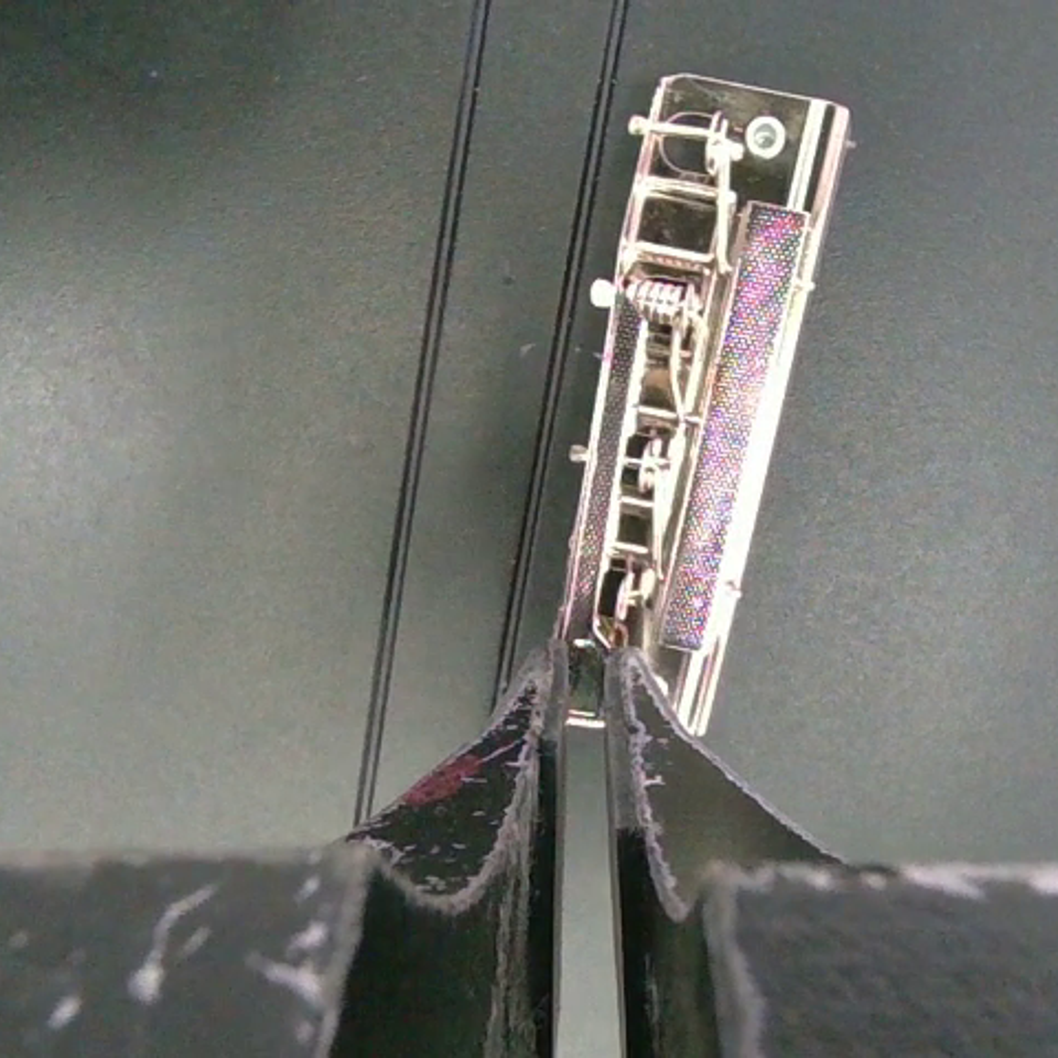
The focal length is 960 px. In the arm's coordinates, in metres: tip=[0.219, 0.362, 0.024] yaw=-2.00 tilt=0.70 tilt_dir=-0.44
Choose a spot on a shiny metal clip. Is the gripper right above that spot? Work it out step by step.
Shiny metal clip: at (702, 298)
Spot straight below the gripper: (591, 649)
Gap right in the image ≈ 0.017 m
Gap up in the image ≈ 0.056 m
Image right, in the arm's axes = (cos(yaw), sin(yaw)) = (cos(-2.00), sin(-2.00)) = (-0.416, -0.909)
Image up, in the arm's axes = (-sin(yaw), cos(yaw)) = (0.909, -0.416)
Move = gap right × image right + gap up × image up = 0.017 × (-0.416, -0.909) + 0.056 × (0.909, -0.416) = (0.044, -0.039) m
New position = tip + move = (0.219, 0.362) + (0.044, -0.039) = (0.263, 0.323) m
Distance to move = √(0.044² + (-0.039)²) = 0.059 m
Lined up (within 0.02 m)? 0.059 ≥ 0.02, so no
